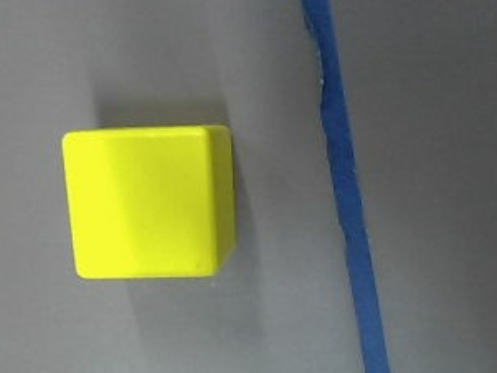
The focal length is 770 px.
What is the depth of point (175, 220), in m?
0.259
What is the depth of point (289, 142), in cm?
30.1
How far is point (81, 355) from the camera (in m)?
0.327
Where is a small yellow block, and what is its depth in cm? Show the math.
Position in the image: (149, 190)
Opposite edges: (146, 127), (152, 275)
Size in pixels = √((152 − 146)² + (275 − 127)²) = 148 px
True size ≈ 4.9 cm
Depth = focal length × true size ÷ size in pixels = 770 × 4.9 ÷ 148 = 25.5 cm
